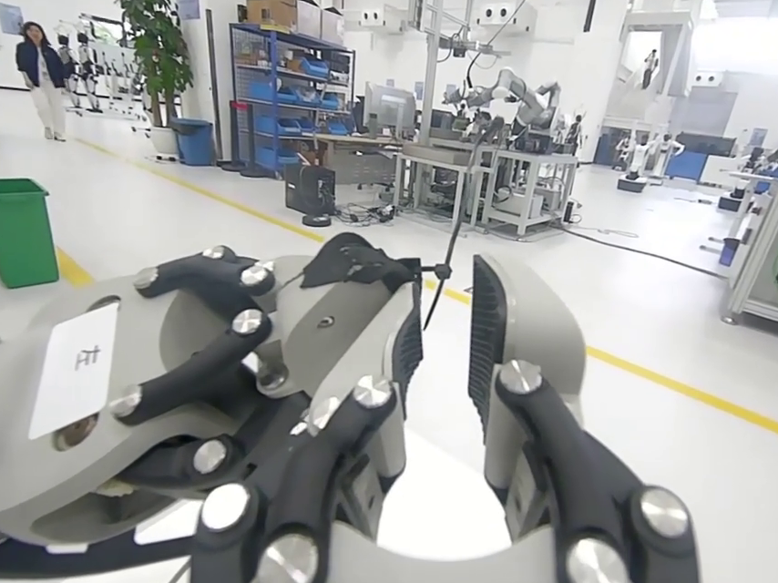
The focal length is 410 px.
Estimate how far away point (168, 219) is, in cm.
304.2
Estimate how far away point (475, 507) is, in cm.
44.3
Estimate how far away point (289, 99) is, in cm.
461.9
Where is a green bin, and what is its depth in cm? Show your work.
Location: (13, 231)
Edge pixels: (2, 178), (19, 287)
Size in the image = sqrt((19 - 2)**2 + (287 - 178)**2) = 110 px
Physical size ~ 50.5 cm
Depth = focal length * physical size / size in the image = 410 * 50.5 / 110 = 188.2 cm
